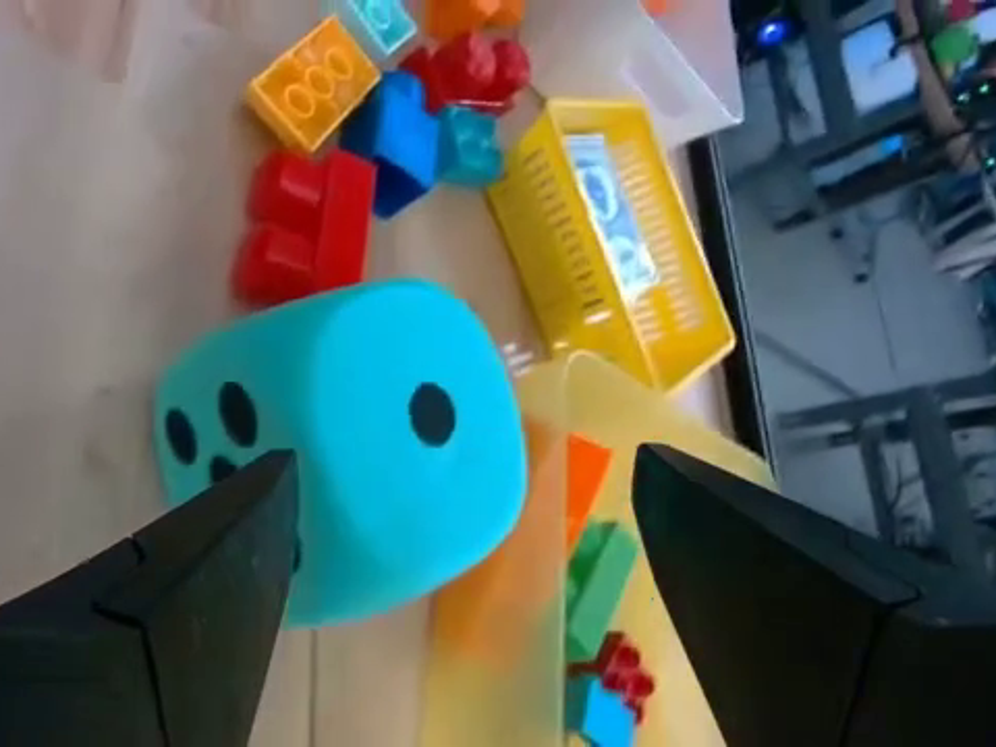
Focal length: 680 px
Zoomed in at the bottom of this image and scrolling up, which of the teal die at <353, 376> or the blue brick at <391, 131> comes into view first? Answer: the teal die
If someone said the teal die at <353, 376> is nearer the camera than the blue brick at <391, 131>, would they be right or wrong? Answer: right
